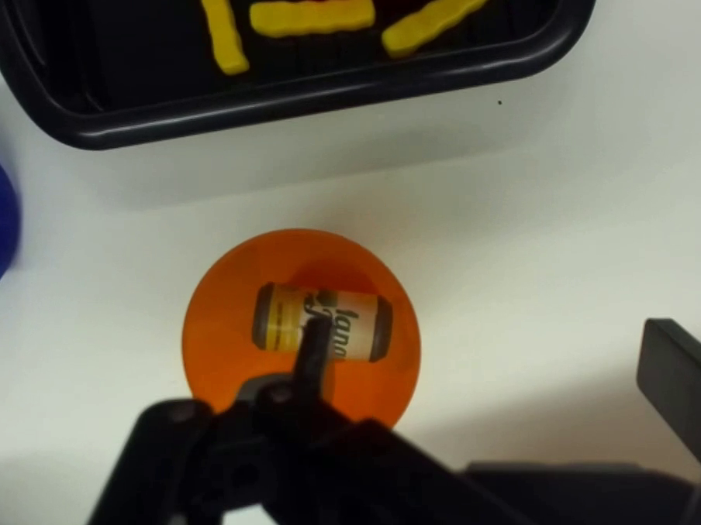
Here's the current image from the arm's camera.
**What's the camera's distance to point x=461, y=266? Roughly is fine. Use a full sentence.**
The camera's distance to point x=461, y=266 comes out to 255 millimeters.

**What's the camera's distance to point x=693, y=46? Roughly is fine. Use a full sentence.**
The camera's distance to point x=693, y=46 comes out to 236 millimeters.

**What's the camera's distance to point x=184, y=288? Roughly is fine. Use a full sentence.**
The camera's distance to point x=184, y=288 comes out to 269 millimeters.

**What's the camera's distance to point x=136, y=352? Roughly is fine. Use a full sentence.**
The camera's distance to point x=136, y=352 comes out to 274 millimeters.

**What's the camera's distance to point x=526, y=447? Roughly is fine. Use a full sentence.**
The camera's distance to point x=526, y=447 comes out to 260 millimeters.

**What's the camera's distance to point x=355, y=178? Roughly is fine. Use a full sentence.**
The camera's distance to point x=355, y=178 comes out to 256 millimeters.

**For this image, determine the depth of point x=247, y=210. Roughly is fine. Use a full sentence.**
Point x=247, y=210 appears at a camera distance of 262 millimeters.

